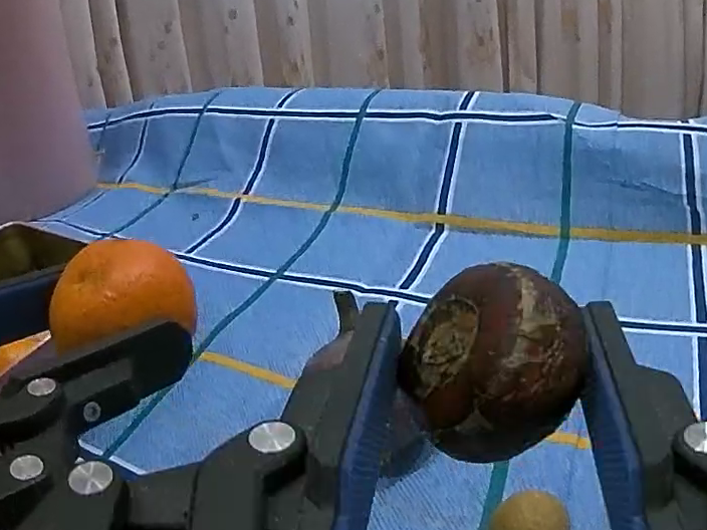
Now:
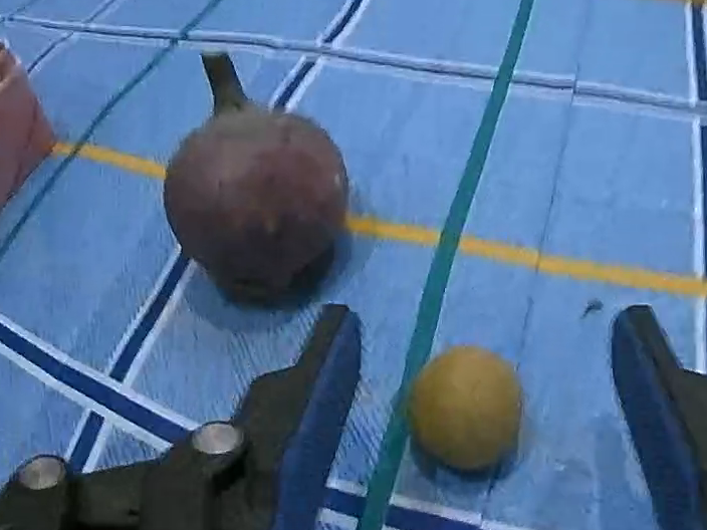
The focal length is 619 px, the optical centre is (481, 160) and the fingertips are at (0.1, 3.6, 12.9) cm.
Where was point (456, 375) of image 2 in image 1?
[521, 508]
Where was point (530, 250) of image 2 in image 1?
[573, 434]
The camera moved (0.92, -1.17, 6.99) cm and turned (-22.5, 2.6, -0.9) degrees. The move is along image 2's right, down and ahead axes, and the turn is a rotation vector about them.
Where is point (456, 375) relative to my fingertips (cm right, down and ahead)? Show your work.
In image 1: (521, 508)
Lens distortion: too large to triangulate
Depth by eye ≈ 12.5 cm
Right of the camera ≈ -0.5 cm
Down from the camera ≈ 4.6 cm
From the fingertips = (right, down, depth) − fingertips = (-0.5, 4.6, 12.5) − (0.1, 3.6, 12.9) = (-0.6, 1.0, -0.4) cm
Would closing now pinch that exact spot? yes
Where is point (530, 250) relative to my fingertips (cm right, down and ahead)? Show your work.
In image 1: (573, 434)
Lens distortion: too large to triangulate
Depth by eye ≈ 17.2 cm
Right of the camera = (x − centre x) × depth ÷ focal length = (530 − 481) × 17.2 ÷ 619 = 1.4 cm
Down from the camera = (y − centre y) × depth ÷ focal length = (250 − 160) × 17.2 ÷ 619 = 2.5 cm
From the fingertips = (right, down, depth) − fingertips = (1.4, 2.5, 17.2) − (0.1, 3.6, 12.9) = (1.3, -1.1, 4.3) cm
Would closing now pinch that exact spot? no
